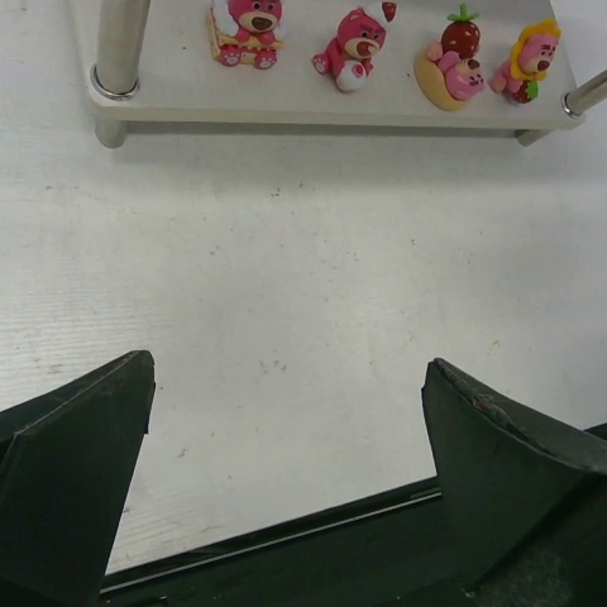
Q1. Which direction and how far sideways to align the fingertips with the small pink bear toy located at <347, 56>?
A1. right by 0.033 metres

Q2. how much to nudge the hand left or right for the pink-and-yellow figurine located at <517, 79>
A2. right by 0.198 metres

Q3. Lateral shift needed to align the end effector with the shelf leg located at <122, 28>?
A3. left by 0.098 metres

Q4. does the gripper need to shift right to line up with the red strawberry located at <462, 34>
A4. yes

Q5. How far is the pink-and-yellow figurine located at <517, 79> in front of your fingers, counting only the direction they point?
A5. 0.376 metres

